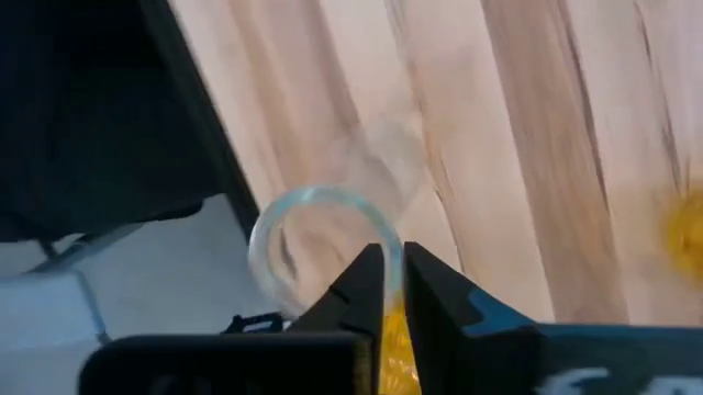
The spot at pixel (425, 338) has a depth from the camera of 0.08 meters.
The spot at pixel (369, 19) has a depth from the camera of 0.21 meters.
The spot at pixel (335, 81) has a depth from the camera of 0.23 meters.
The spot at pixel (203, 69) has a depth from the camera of 0.25 meters.
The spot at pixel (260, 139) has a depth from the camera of 0.25 meters.
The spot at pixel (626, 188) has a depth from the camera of 0.21 meters.
